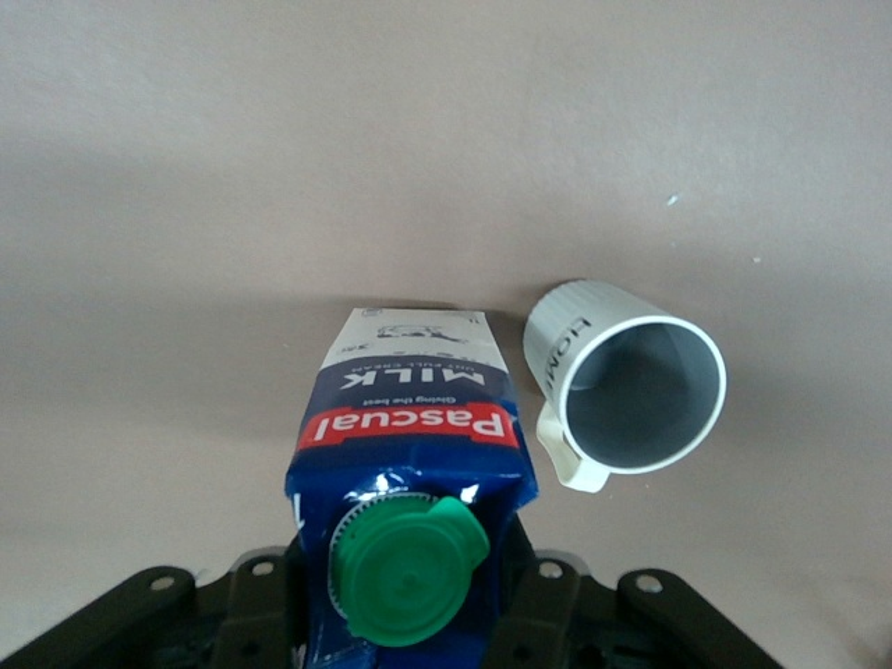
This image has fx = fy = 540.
Tell me if the cup would slide into a 6 centimetres opening without touching the sides. Return JSON.
=> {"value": false}
